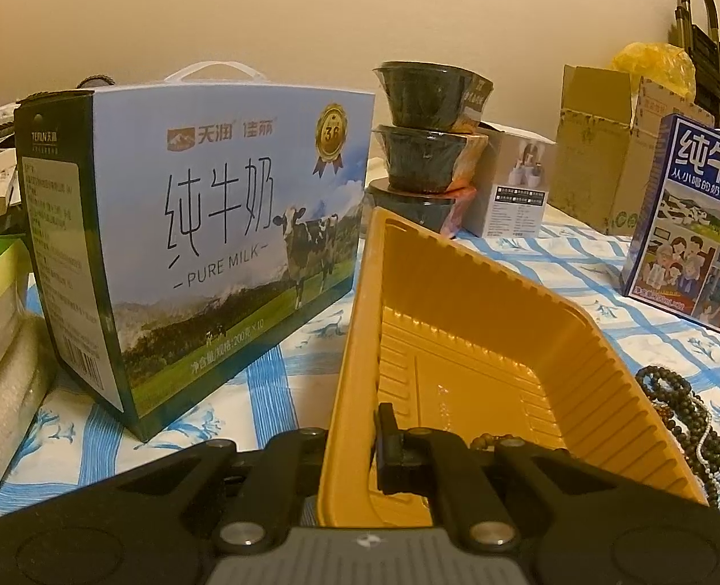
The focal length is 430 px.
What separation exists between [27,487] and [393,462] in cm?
23.2

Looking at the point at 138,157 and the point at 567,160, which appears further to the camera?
the point at 567,160

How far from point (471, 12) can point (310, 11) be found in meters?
0.484

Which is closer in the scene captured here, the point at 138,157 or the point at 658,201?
the point at 138,157

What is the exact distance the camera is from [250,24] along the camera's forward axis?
0.929m

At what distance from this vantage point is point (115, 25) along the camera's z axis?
0.811 metres

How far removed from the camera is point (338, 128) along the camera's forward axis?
0.324m

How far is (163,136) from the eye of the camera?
0.601 ft

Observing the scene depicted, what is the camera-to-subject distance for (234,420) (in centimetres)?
25.8

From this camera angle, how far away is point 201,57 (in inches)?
36.73

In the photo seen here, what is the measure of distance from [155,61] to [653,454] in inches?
47.95

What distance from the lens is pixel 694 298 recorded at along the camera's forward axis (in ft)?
1.592

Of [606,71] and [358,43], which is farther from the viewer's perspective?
[358,43]

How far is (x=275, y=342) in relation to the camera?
0.336 m

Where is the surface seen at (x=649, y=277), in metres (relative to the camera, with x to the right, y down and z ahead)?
(0.420, -0.026, 0.515)

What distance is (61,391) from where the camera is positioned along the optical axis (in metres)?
0.250

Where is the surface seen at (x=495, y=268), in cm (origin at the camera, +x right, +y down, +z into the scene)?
(10.7, -2.0, 32.7)

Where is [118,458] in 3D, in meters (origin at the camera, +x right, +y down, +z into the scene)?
(-0.146, 0.098, 0.212)

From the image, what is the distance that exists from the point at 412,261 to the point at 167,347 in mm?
188

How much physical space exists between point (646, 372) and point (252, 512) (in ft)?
1.387

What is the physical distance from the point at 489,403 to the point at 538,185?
51.2 centimetres

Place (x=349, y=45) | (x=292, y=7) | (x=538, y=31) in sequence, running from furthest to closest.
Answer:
(x=538, y=31) → (x=349, y=45) → (x=292, y=7)

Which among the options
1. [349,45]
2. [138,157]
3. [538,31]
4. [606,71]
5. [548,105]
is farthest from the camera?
[548,105]
